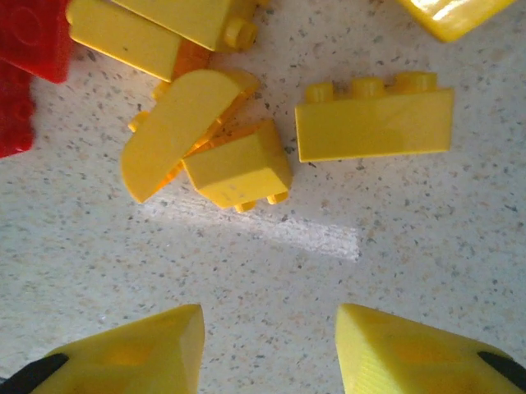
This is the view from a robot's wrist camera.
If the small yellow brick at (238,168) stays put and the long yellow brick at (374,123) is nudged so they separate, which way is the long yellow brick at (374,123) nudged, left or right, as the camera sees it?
Right
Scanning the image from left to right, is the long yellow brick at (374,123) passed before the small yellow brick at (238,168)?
No
